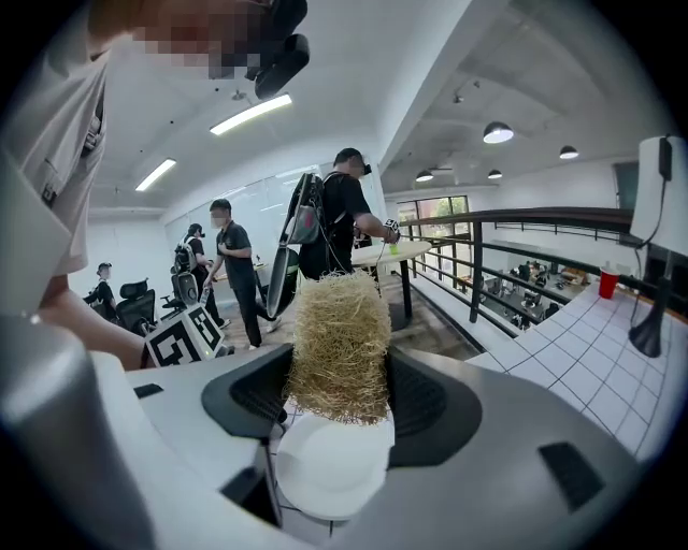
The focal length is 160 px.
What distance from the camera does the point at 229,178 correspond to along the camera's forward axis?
9.241ft

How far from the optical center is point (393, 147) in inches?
80.15

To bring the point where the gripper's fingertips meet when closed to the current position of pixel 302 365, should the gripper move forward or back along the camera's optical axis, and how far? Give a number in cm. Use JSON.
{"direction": "back", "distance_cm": 2.8}

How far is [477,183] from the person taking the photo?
13.729 ft

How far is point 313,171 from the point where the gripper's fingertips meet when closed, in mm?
3323

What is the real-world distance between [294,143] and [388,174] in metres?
3.640

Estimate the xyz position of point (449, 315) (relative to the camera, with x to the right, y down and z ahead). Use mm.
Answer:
(1050, 433, 1345)

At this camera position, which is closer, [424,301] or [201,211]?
[424,301]

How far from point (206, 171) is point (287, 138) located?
2.009m

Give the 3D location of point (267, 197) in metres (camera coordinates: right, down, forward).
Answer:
(-1.434, -1.448, 2.932)

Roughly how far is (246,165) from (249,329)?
3.157 metres

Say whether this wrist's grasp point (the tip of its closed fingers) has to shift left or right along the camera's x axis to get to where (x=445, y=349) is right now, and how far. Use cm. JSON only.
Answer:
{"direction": "right", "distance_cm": 83.4}

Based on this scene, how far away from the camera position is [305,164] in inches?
108.69

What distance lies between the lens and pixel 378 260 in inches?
44.98

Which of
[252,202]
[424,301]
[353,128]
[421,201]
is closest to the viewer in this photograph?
[424,301]

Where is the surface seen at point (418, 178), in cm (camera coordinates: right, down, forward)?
(230.7, -264.8, 410.2)

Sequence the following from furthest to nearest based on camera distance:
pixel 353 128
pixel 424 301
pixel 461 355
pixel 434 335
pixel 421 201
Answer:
pixel 421 201
pixel 353 128
pixel 424 301
pixel 434 335
pixel 461 355

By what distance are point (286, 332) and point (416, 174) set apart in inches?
235.47

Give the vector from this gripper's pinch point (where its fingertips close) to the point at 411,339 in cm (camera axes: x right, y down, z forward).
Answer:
(63.2, 55.9, 118.0)

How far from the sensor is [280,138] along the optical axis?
260.1cm

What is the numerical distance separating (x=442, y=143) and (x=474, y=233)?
16.114 feet

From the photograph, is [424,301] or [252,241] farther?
[252,241]

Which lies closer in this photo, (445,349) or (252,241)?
(445,349)

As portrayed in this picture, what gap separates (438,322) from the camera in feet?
4.572

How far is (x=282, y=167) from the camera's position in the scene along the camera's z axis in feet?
9.116

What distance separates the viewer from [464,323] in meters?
1.162

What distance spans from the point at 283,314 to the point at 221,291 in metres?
2.106
